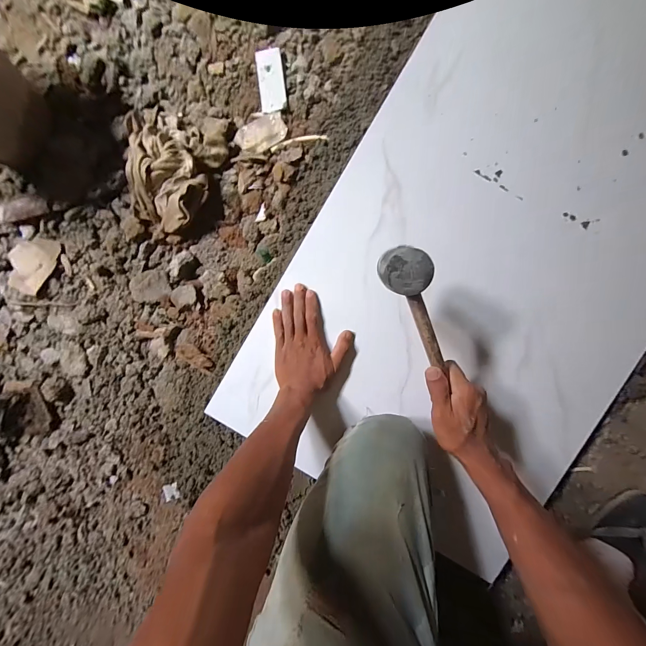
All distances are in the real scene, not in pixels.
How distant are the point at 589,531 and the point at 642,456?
0.563 ft

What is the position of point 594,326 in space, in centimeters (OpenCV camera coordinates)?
(46.2, 0.6, 52.0)

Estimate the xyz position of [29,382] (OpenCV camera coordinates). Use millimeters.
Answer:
(-588, 120, 614)

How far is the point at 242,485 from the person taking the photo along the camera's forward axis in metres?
0.312

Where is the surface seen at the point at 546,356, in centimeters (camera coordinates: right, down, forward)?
(38.1, 5.7, 52.2)

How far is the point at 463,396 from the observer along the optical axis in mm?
395

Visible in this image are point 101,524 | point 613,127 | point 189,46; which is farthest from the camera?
point 101,524

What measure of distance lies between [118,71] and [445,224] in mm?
667

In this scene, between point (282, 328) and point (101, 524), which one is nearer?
point (282, 328)

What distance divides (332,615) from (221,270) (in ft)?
1.763

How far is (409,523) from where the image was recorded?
38.9 cm

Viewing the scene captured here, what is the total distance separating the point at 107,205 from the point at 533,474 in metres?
0.920

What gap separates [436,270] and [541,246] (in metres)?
0.180

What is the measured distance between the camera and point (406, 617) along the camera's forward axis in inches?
13.41

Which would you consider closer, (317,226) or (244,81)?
(317,226)

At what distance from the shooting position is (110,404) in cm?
61.1

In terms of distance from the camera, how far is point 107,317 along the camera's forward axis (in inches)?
23.50

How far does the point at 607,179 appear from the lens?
503mm

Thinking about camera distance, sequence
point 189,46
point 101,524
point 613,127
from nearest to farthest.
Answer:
point 613,127 → point 189,46 → point 101,524

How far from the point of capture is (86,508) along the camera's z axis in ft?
2.034

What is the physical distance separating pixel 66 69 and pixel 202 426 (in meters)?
0.721

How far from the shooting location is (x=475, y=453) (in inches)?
14.94
